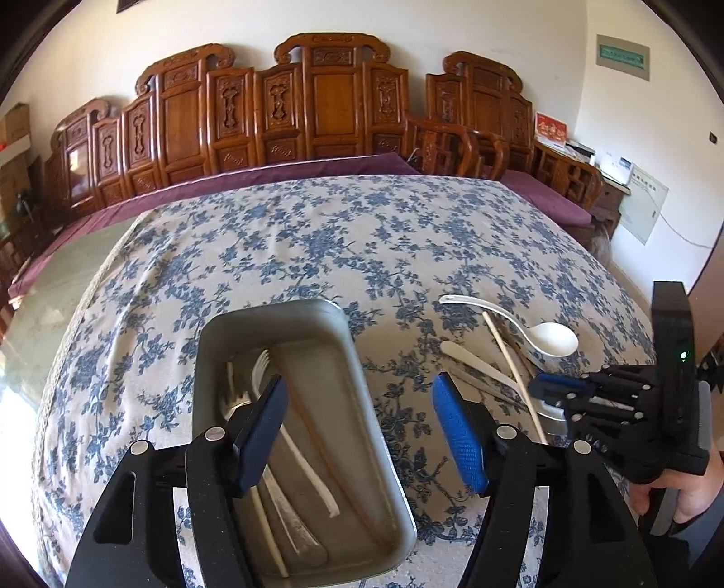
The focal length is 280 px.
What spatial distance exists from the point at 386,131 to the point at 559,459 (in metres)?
1.352

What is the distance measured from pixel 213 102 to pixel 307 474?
1.377 m

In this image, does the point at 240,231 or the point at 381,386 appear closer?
the point at 381,386

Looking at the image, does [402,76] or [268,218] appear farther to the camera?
[402,76]

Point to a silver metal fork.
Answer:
(235, 403)

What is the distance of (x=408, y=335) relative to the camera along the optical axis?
280 mm

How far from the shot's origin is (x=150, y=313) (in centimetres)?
28.2

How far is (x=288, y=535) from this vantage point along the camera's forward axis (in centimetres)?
14.0

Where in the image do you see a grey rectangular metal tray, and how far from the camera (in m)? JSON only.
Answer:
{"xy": [272, 317], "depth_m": 0.234}

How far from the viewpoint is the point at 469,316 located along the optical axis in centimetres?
30.3

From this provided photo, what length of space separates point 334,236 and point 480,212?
315mm

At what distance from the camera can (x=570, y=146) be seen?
1.187m

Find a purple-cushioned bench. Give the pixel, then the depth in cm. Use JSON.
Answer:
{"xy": [543, 199], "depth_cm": 89.7}

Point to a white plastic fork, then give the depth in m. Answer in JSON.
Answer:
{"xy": [290, 443], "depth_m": 0.195}

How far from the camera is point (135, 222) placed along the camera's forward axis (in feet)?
1.535

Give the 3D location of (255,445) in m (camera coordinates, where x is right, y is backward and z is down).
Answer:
(-0.033, -0.075, 0.043)

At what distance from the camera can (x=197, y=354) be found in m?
0.185

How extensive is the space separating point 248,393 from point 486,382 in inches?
8.65

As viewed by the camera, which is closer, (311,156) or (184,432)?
(184,432)

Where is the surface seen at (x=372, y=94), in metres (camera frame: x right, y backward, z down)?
(0.049, -0.991, -0.970)

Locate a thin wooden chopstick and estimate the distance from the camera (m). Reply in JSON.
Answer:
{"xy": [335, 471], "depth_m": 0.182}

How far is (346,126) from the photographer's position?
1.057 m
